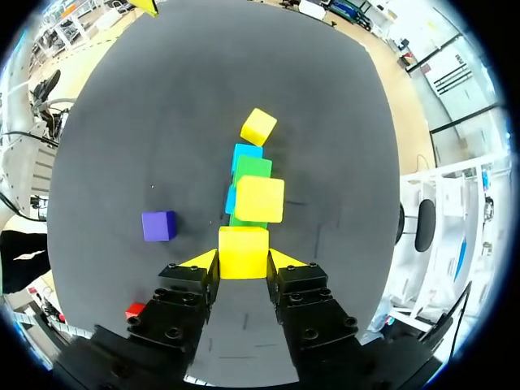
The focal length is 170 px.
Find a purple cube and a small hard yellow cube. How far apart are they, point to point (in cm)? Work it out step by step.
Purple cube: pixel (159, 227), depth ≈ 15.4 cm
Small hard yellow cube: pixel (242, 244), depth ≈ 10.1 cm
Gap across the image ≈ 8.6 cm
Depth gap = 15.4 − 10.1 = 5.3 cm
Straight-line distance = √(gap across the image² + depth gap²) = √(8.6² + 5.3²) = 10.1 cm
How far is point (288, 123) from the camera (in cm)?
22.2
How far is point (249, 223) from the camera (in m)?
0.137
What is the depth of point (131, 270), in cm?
16.7
